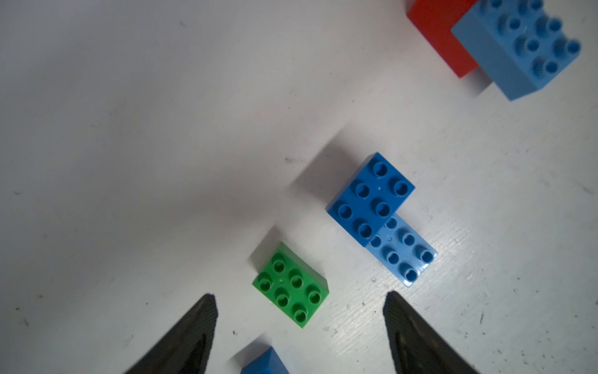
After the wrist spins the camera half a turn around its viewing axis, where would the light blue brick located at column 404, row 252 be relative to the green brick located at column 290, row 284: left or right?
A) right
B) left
B)
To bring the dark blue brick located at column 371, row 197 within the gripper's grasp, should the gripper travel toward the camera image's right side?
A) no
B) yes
B)
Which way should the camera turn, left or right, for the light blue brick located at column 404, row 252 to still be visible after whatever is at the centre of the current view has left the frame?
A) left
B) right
B)
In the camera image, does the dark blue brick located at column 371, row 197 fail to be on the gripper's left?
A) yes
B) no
A)
